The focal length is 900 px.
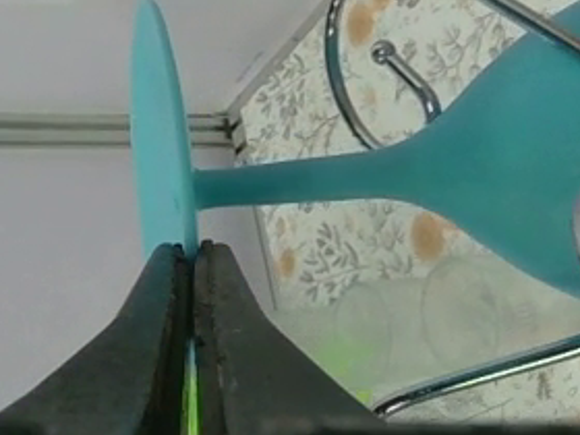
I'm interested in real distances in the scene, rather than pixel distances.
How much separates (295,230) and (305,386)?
2.678 feet

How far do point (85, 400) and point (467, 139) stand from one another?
11.6 centimetres

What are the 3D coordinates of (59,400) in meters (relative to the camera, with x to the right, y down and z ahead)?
(-0.022, 0.017, 0.084)

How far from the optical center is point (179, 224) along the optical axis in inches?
5.65

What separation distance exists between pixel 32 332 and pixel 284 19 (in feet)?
1.318

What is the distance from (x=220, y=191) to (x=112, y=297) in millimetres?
804

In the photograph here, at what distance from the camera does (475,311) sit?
67.9 cm

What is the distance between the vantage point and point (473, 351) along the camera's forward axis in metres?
0.685

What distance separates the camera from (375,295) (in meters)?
0.782

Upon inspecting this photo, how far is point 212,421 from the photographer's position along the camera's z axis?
0.078 metres

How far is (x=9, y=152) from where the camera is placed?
94.3cm

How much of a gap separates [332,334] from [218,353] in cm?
75.4

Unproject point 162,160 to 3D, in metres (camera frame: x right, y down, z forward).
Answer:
(-0.022, -0.010, 0.153)

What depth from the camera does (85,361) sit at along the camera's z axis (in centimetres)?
9.4

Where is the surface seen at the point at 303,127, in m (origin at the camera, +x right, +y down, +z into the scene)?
(0.010, -0.089, 0.881)

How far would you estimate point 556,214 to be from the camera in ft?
0.580

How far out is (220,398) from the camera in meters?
0.085

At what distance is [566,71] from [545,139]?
1.4 centimetres
